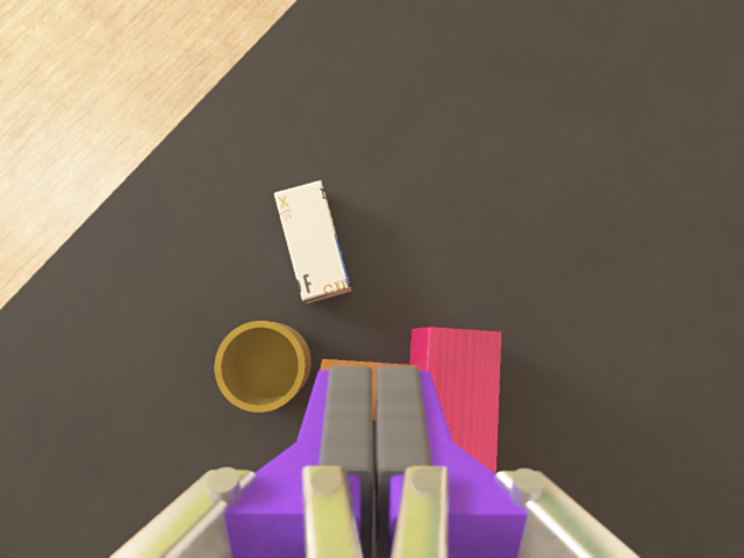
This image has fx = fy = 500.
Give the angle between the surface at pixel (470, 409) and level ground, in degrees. 0
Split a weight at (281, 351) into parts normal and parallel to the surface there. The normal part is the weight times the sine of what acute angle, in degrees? 90
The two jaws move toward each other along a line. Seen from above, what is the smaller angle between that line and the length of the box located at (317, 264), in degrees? 74
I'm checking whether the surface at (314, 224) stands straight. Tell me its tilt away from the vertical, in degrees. 90
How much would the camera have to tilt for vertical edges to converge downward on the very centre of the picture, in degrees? 6
